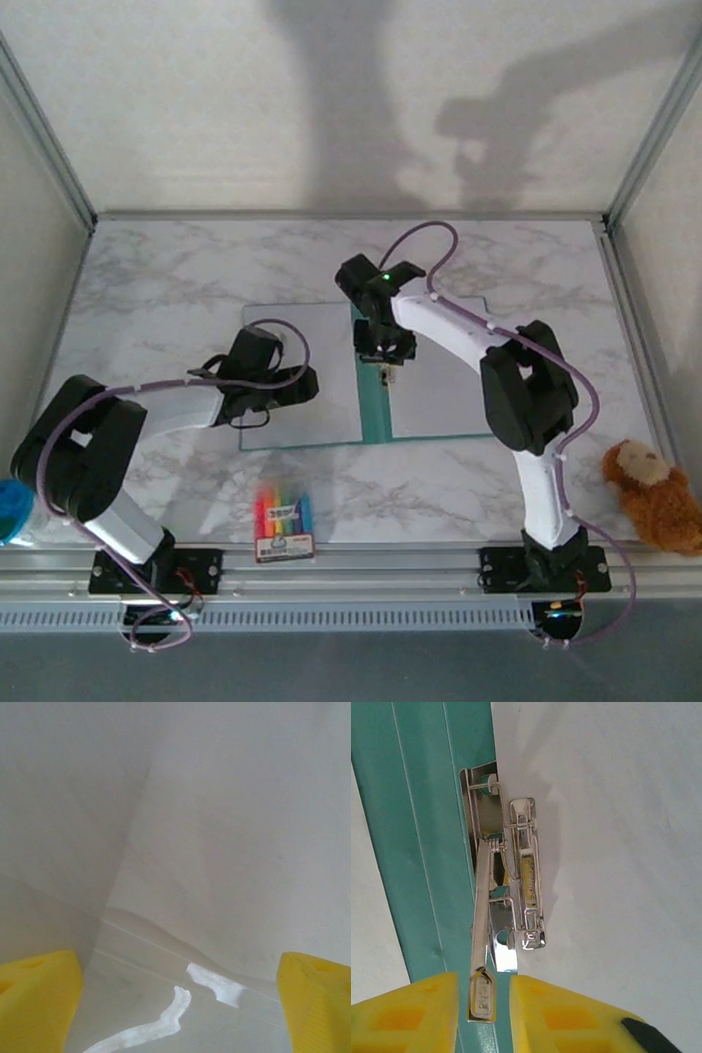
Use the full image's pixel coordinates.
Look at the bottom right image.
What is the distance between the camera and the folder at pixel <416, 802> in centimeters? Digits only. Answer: 12.6
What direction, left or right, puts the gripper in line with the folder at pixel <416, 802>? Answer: left
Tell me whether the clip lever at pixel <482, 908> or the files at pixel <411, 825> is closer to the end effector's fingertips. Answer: clip lever
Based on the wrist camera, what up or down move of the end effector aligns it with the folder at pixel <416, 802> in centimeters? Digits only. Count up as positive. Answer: +4.6
